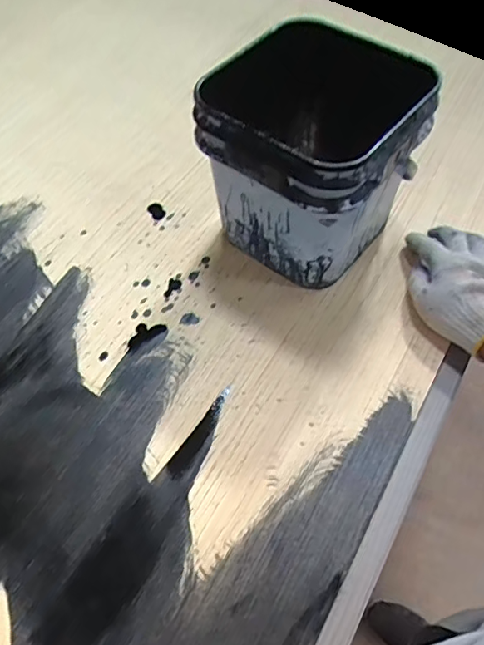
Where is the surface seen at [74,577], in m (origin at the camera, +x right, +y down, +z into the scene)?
(-0.152, 0.231, 0.469)

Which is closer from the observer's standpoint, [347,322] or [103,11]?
[347,322]

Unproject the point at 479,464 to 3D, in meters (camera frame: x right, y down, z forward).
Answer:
(0.663, 0.396, 1.444)

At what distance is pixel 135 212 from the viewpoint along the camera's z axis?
2.302ft

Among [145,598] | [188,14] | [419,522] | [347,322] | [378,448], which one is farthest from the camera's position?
[419,522]

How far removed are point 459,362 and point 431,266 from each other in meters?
0.11

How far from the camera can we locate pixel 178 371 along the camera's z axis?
0.58m

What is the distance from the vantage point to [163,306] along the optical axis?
626 millimetres

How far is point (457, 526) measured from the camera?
4.427 feet

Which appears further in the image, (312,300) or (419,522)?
(419,522)

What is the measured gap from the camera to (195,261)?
0.66m

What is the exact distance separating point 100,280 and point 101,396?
0.16 metres

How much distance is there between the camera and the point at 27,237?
691mm

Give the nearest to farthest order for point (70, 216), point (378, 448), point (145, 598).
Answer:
1. point (145, 598)
2. point (378, 448)
3. point (70, 216)

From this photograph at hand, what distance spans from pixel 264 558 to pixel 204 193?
47.0cm

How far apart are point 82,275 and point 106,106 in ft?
1.11

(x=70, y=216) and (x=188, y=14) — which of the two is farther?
(x=188, y=14)

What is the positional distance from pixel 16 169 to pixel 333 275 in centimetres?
49.2

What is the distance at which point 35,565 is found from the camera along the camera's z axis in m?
0.47

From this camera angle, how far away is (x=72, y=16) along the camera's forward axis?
94.1cm

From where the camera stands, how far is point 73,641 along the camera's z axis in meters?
0.44

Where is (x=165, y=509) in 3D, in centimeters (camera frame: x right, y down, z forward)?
(-7.4, 18.0, 49.8)

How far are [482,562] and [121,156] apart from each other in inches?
46.21
